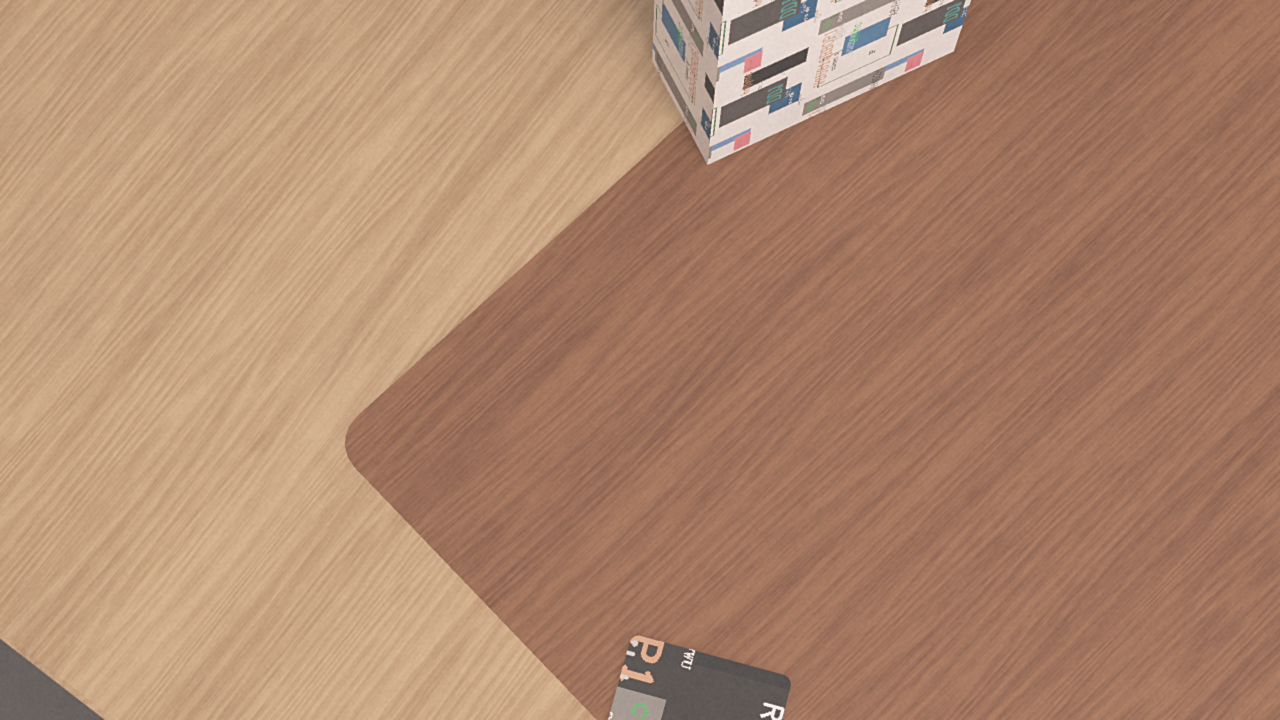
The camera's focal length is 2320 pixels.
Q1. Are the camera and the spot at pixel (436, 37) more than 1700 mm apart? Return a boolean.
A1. false

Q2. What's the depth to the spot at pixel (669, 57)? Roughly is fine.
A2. 781 mm

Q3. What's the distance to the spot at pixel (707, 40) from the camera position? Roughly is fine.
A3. 717 mm

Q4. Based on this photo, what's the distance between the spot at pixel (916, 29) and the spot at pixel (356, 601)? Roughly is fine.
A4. 265 mm

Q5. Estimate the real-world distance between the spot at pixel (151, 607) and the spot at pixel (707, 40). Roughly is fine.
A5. 257 mm

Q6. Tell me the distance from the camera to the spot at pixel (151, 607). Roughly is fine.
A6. 757 mm

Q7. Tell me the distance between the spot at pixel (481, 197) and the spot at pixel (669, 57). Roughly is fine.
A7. 81 mm

